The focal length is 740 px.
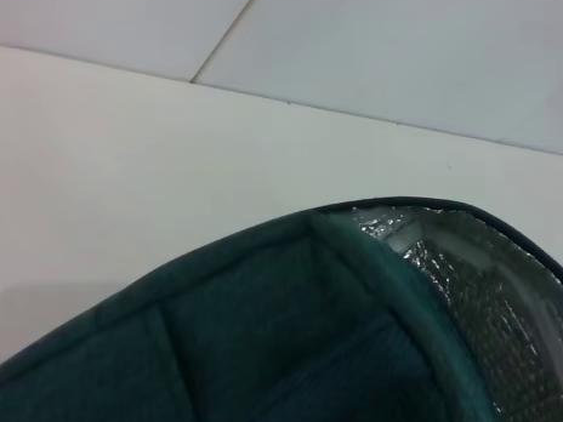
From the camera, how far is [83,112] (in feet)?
1.477

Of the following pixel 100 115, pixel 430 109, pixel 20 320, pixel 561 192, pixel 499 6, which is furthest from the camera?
pixel 561 192

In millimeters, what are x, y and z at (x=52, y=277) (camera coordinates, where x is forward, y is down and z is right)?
(372, 33, -113)

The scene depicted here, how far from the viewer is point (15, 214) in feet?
1.248

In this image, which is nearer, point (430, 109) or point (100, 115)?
point (100, 115)

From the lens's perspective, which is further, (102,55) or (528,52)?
(528,52)

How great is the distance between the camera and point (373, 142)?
63.6cm

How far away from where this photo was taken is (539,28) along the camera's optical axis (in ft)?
2.029

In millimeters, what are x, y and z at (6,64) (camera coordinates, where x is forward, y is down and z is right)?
(435, -83, -157)

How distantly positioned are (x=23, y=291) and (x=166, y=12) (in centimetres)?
19.8

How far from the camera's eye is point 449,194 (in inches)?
26.28

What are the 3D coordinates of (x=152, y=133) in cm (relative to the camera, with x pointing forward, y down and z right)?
(47.6, -4.9, -8.2)

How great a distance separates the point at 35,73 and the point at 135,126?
0.064 m

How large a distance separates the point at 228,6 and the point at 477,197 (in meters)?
0.333

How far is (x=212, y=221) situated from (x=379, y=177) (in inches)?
7.72

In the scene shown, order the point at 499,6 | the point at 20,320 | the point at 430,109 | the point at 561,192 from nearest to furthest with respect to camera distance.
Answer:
the point at 20,320 → the point at 499,6 → the point at 430,109 → the point at 561,192

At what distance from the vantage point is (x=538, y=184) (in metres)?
0.795

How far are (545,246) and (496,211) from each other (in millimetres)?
66

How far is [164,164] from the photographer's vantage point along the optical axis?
0.467 m

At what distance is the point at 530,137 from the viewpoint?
80.3 cm

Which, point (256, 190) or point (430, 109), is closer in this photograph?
point (256, 190)

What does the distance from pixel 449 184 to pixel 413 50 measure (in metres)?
0.146

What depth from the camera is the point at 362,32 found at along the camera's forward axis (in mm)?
543
